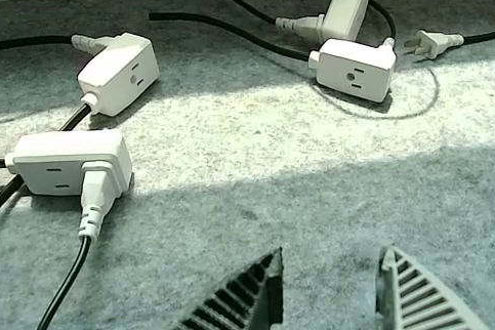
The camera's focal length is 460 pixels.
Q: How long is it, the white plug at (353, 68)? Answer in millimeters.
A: About 51 millimeters
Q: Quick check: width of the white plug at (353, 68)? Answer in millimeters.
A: About 35 millimeters
